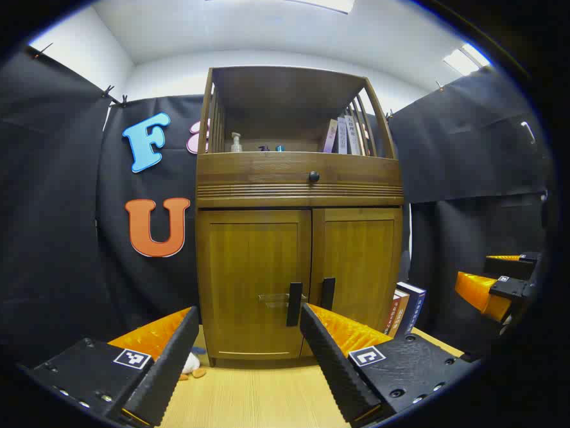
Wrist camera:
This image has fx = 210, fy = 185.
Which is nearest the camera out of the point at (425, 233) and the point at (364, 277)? point at (364, 277)
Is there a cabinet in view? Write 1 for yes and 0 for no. 1
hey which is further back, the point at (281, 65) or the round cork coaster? round cork coaster not visible
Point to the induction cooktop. induction cooktop not found
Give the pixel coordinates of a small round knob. (314, 177)
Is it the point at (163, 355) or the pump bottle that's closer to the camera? point at (163, 355)
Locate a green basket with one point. no green basket visible
